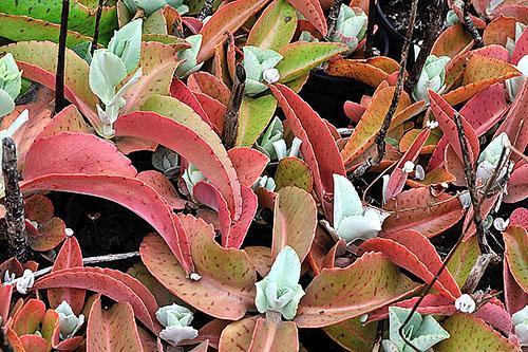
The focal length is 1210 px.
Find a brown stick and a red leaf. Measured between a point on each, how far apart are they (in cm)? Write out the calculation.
Brown stick: at (233, 108), depth ≈ 75.7 cm
Red leaf: at (124, 198), depth ≈ 70.3 cm
Gap across the image ≈ 8.3 cm
Depth gap = 75.7 - 70.3 = 5.4 cm
Distance = sqrt(gap across the image^2 + depth gap^2) = sqrt(8.3^2 + 5.4^2) = 9.9 cm
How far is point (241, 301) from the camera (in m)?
0.708
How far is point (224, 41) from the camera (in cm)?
85.3
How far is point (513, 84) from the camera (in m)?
0.831
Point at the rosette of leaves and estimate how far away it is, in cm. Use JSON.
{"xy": [115, 72], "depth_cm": 74.4}
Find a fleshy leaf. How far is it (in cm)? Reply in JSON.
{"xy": [352, 291], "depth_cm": 70.5}
